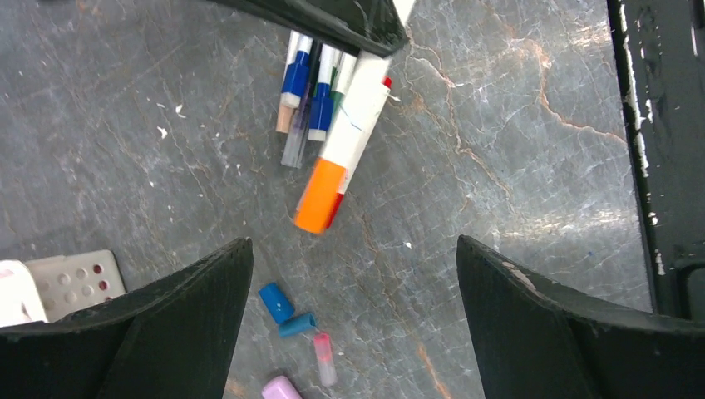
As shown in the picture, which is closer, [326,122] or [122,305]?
[122,305]

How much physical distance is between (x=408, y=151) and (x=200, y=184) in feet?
0.576

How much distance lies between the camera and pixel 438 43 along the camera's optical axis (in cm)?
26.1

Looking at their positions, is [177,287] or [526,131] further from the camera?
[526,131]

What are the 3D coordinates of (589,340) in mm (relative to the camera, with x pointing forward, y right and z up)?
(63, 41, -25)

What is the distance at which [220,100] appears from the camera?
0.294 meters

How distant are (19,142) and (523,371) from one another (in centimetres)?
44.4

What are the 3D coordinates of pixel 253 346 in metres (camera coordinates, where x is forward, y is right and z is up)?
(0.306, -0.089, -0.125)

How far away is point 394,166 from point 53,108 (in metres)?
0.314

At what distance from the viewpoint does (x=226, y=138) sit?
0.296 metres

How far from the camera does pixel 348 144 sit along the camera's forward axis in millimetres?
149

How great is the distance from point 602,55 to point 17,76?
487 mm

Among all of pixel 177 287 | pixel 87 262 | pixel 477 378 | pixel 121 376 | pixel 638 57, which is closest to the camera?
pixel 121 376

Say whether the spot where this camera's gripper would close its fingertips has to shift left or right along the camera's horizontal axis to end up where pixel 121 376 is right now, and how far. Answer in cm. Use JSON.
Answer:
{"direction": "left", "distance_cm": 4.2}

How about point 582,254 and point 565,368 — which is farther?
point 582,254

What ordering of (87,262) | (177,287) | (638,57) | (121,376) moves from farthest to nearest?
(87,262) > (638,57) > (177,287) > (121,376)

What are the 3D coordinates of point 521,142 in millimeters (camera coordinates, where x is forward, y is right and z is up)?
(256, 117, 41)

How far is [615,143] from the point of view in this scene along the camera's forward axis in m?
0.245

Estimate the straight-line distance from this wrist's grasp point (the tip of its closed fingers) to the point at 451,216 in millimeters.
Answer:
139

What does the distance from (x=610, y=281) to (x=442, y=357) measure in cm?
13.3

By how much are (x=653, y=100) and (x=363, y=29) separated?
221 mm

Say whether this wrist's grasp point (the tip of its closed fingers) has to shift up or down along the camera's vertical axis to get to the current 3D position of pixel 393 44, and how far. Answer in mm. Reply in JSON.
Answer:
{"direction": "up", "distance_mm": 82}

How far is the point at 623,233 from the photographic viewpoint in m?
0.249

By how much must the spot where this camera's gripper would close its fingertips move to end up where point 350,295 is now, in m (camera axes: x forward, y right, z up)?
(0.138, -0.004, -0.057)

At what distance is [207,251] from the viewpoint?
307mm

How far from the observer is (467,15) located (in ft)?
0.838

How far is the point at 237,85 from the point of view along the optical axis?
29.0 centimetres
